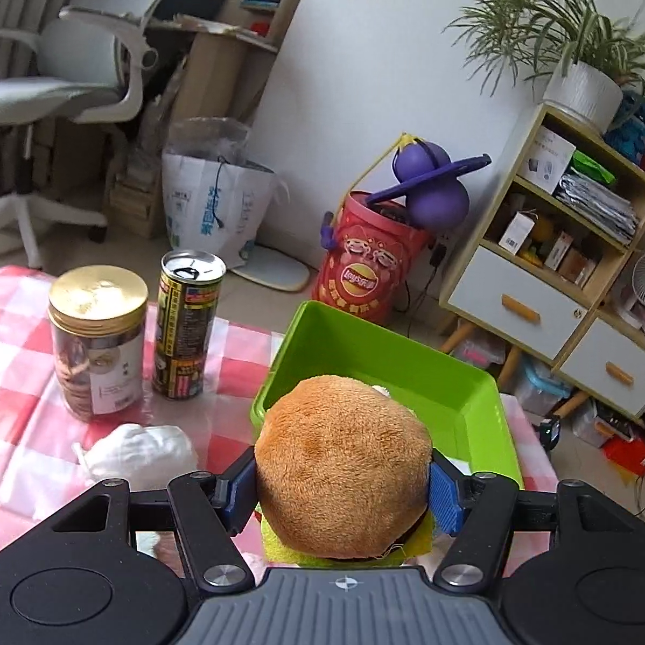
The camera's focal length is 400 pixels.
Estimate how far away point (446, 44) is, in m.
0.85
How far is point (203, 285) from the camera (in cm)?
28.5
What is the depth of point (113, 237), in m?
1.08
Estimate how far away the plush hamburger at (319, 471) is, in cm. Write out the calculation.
Physical size ≈ 5.3 cm
Endpoints: (257, 473), (428, 468)
Apparent size = √((428 − 257)² + (473 − 468)²) = 171 px
Distance = focal length × physical size / apparent size = 400 × 5.3 / 171 = 12.4 cm
